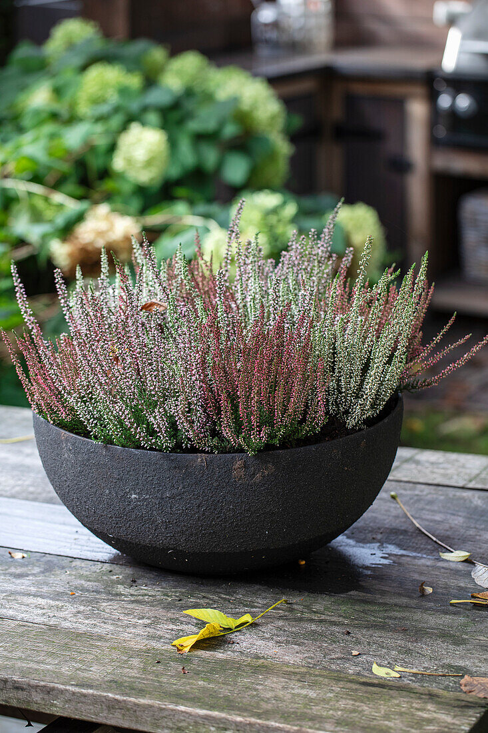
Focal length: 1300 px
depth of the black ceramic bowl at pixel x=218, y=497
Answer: It's about 127.9 centimeters away.
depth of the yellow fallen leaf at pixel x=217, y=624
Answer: It's about 128.2 centimeters away.
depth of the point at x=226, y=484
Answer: It's about 127.4 centimeters away.
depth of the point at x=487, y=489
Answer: It's about 161.1 centimeters away.
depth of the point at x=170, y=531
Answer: It's about 130.1 centimeters away.
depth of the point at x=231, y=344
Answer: It's about 129.9 centimeters away.
